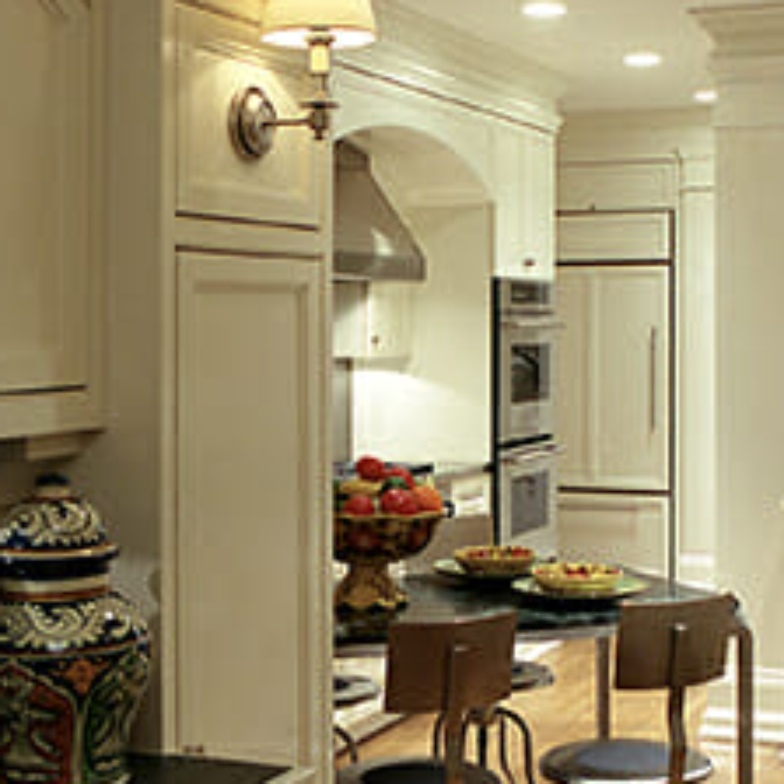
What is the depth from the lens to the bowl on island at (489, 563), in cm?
378.9
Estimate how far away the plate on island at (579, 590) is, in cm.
359.8
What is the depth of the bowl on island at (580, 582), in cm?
359.0
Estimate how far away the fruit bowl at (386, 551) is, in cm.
341.6
